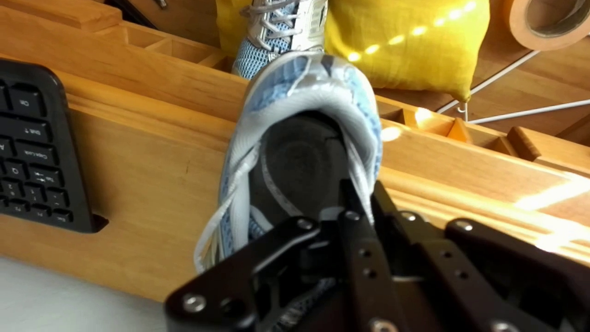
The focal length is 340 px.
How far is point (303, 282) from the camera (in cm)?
12.3
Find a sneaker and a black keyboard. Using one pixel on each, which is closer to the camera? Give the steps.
Sneaker: at (287, 21), depth: about 35.2 cm
Black keyboard: at (44, 198), depth: about 26.0 cm
Compare the depths: 26.0 < 35.2
Closer: black keyboard
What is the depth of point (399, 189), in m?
0.241
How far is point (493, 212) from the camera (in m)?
0.240
